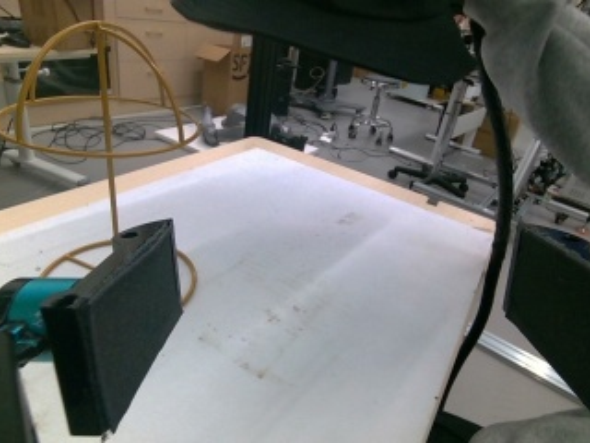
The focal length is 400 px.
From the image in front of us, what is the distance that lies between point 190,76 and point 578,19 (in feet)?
11.224

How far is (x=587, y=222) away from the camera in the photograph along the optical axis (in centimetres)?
259.1

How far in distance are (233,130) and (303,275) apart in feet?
8.071

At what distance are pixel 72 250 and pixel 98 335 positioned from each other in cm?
47.3

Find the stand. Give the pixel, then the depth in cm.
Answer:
(107, 131), 36.1 cm

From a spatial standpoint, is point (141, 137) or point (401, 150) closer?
point (141, 137)

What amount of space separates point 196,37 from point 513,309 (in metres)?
3.614

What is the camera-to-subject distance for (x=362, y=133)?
3595 millimetres

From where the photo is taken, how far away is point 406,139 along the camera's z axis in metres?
3.597

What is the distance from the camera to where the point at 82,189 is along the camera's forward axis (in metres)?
0.613

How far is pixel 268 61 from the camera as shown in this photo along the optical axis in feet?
5.551

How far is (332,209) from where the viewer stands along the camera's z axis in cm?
67.4

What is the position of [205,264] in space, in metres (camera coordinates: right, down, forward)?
(-0.109, 0.053, 0.490)

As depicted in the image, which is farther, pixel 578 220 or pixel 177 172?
pixel 578 220

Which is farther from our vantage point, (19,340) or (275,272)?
(275,272)

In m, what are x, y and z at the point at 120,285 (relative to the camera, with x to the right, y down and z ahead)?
(-0.030, 0.011, 0.070)

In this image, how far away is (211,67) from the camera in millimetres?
3293

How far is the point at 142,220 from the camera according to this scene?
1.821 feet
